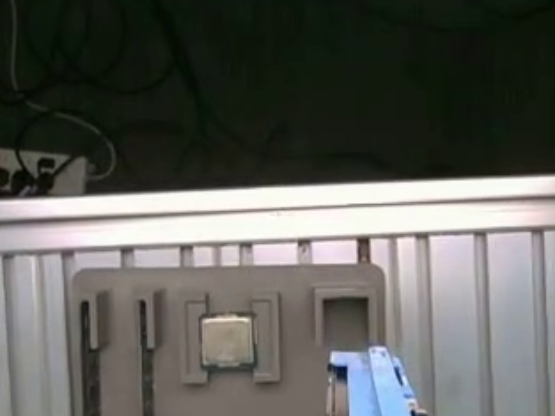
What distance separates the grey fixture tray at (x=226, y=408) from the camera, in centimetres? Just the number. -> 46.5
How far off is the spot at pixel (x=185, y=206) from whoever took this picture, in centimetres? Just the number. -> 48.2
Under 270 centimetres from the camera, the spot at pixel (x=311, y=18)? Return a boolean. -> true
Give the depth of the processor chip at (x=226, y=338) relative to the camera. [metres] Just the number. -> 0.456
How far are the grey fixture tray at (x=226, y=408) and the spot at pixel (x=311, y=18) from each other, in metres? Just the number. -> 0.993
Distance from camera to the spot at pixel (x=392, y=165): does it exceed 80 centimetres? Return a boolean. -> true
